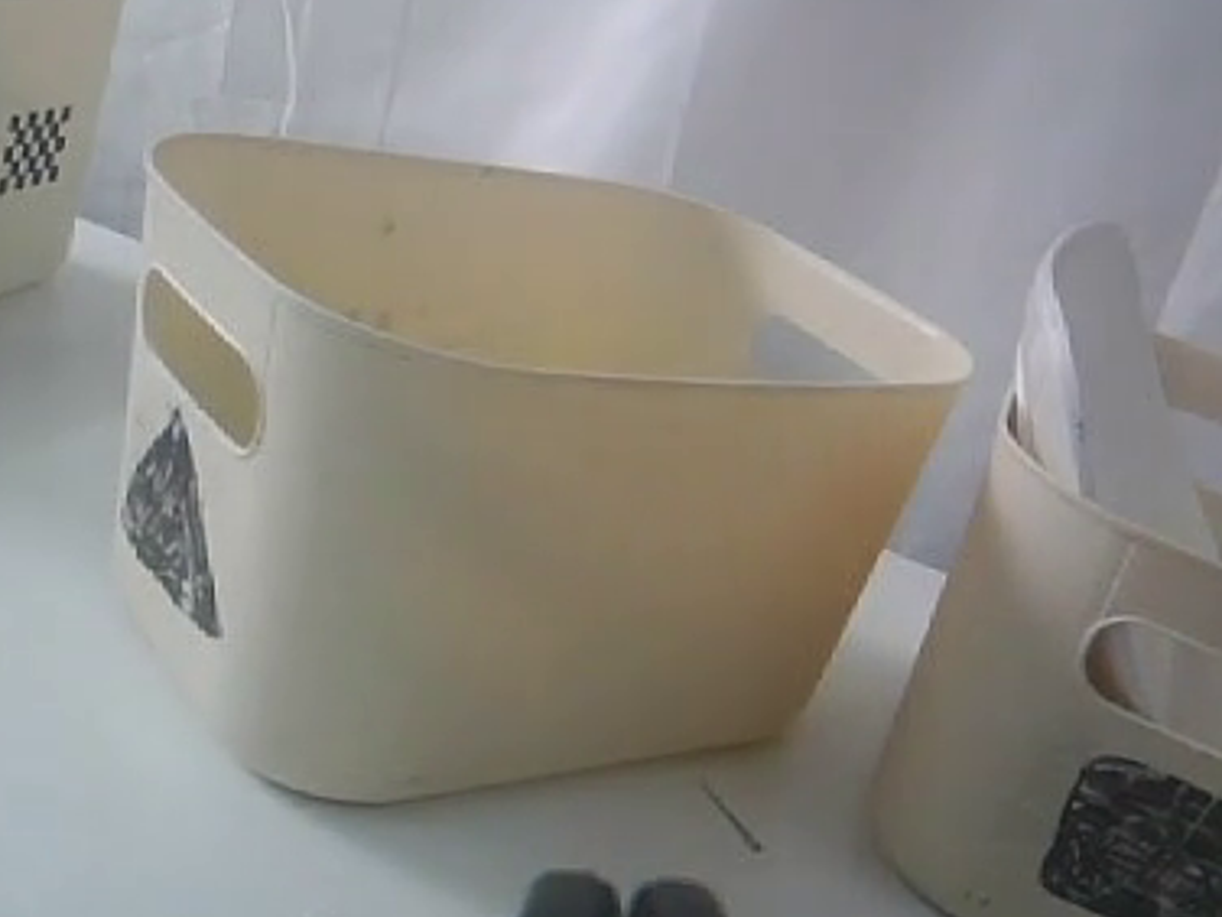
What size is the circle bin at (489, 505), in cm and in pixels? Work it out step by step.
Actual span ≈ 24.6 cm
Opposite edges: (127, 446), (881, 543)
Span in the image = √((881 - 127)² + (543 - 446)²) = 760 px
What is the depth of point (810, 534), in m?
0.514
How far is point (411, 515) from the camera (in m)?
0.427
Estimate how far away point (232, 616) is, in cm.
46.6
